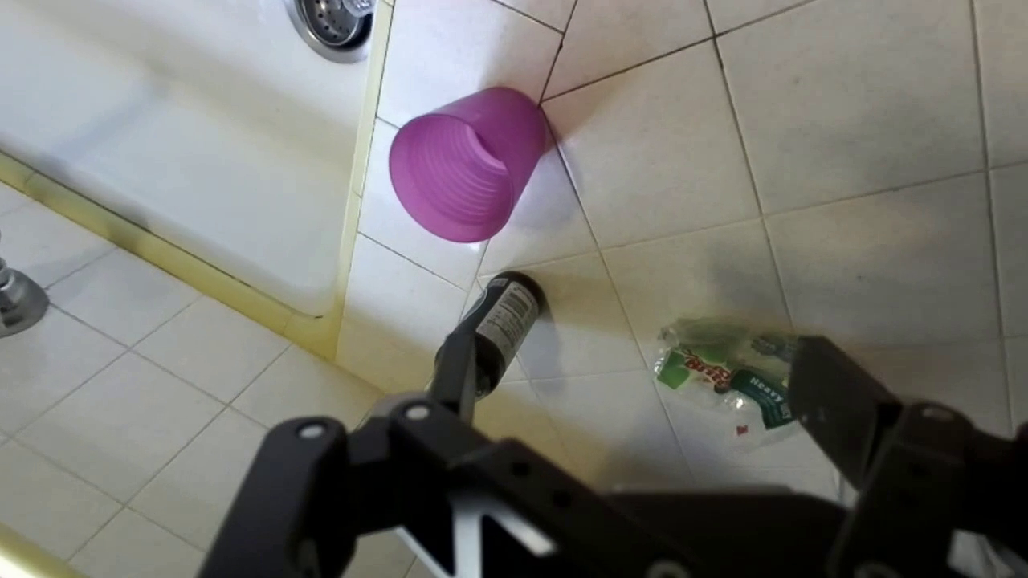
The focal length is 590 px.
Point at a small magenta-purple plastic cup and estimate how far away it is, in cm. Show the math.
Location: (466, 151)
Edges: (404, 126), (524, 187)
Span in pixels = sqrt((524 - 404)^2 + (187 - 126)^2) = 135 px
True span: about 7.1 cm
Distance = focal length * true span / span in pixels = 590 * 7.1 / 135 = 31.0 cm
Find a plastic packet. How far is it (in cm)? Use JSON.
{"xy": [726, 358], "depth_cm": 39.6}
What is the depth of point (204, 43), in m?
0.659
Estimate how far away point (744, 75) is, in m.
0.314
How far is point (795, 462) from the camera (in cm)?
45.4
